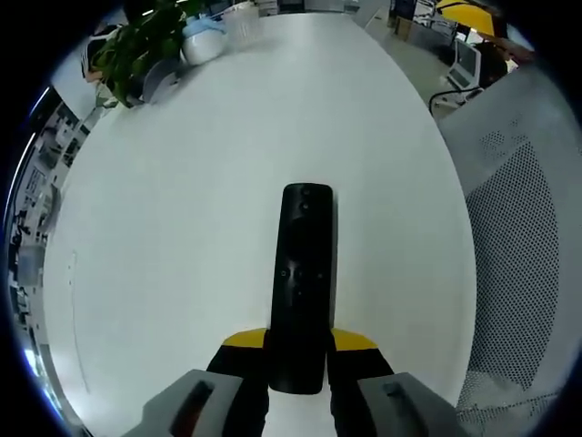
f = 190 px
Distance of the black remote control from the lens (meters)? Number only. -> 0.105
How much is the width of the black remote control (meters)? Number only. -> 0.036
